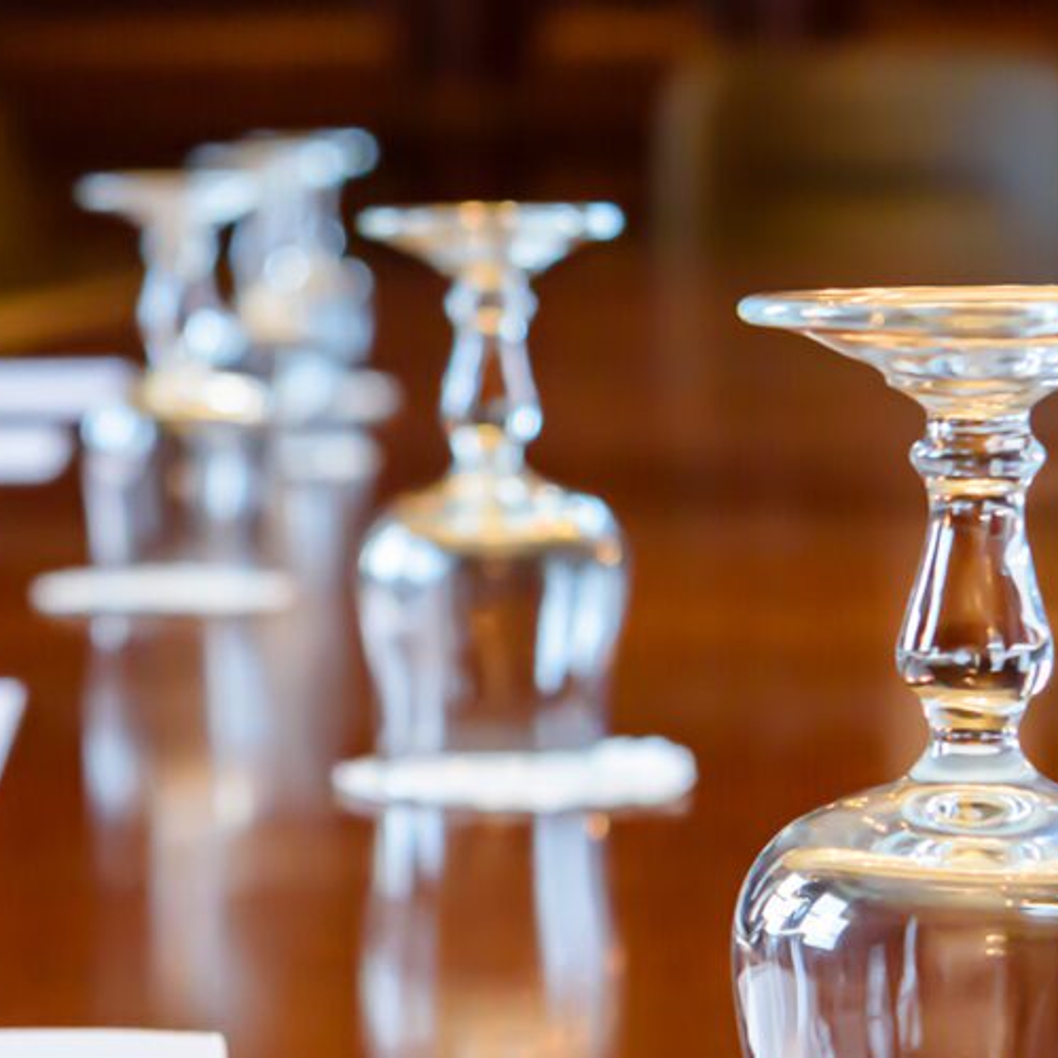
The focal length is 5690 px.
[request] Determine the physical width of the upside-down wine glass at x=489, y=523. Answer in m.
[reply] 0.05
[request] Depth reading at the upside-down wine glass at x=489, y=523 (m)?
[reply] 1.28
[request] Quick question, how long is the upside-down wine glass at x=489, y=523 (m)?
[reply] 0.12
